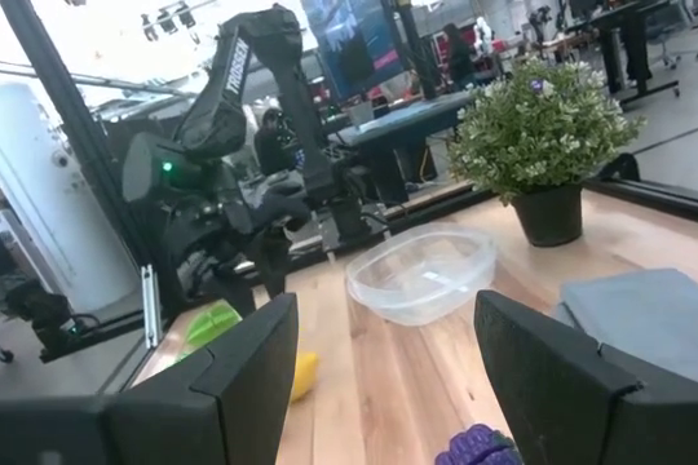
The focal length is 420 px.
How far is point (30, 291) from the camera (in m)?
0.754
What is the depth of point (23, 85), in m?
3.610
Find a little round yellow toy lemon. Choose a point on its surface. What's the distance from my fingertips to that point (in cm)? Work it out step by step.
Where the fingertips would meet: pixel (389, 306), depth: about 10.9 cm
Little round yellow toy lemon: pixel (308, 359), depth: about 42.8 cm
Forward = object depth - fingertip depth = 42.8 - 10.9 = 31.9 cm
Right of the fingertips: about -5.2 cm
Down from the fingertips: about 10.9 cm
Total distance = sqrt(forward^2 + right^2 + down^2) = sqrt(31.9^2 + (-5.2)^2 + 10.9^2) = 34.1 cm
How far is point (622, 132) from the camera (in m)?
0.435
